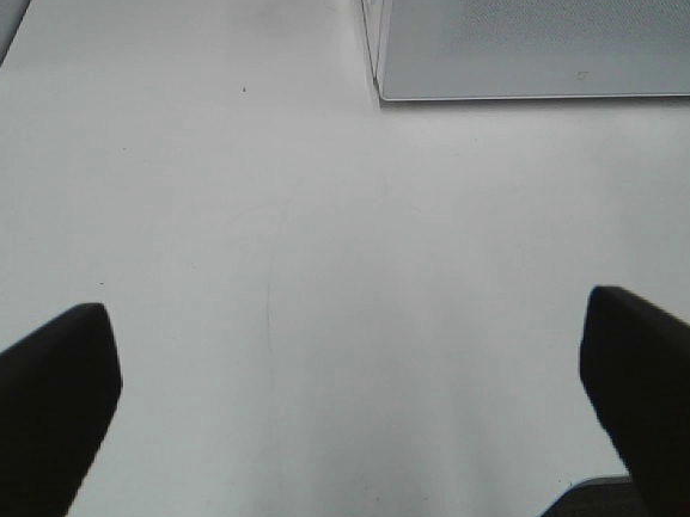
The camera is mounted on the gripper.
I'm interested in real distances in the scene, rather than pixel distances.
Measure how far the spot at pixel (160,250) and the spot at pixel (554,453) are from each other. 289 mm
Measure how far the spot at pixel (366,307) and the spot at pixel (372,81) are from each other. 251 mm
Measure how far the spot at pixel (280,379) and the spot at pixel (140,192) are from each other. 196 mm
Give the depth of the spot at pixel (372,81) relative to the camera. Around 550 mm.
